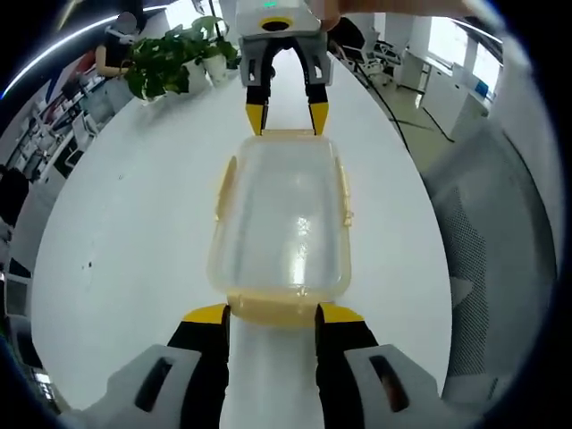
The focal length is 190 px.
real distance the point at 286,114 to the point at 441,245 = 0.364 metres
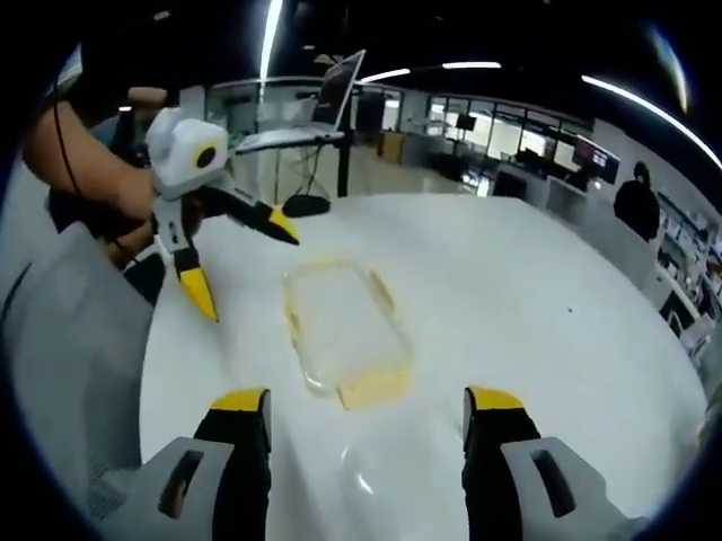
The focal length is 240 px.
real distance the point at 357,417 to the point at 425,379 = 0.073 metres
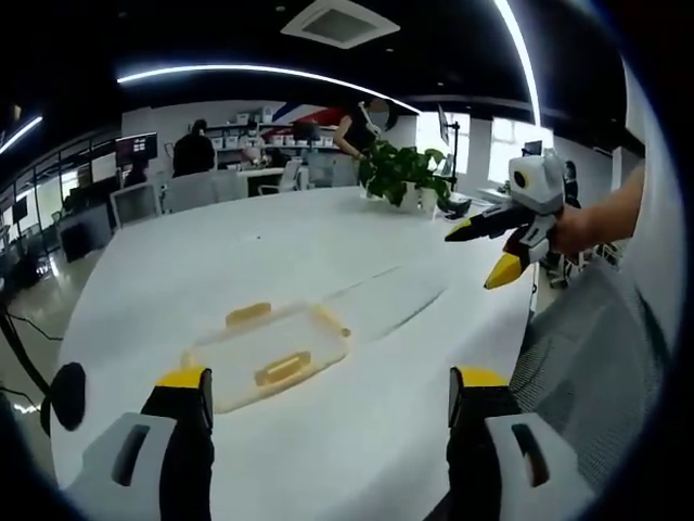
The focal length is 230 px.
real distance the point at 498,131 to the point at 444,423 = 5.737 metres
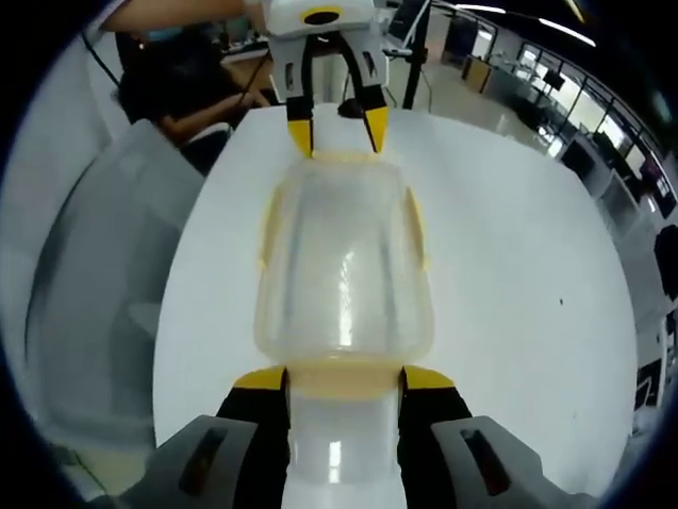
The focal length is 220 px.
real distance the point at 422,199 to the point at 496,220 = 0.135 metres
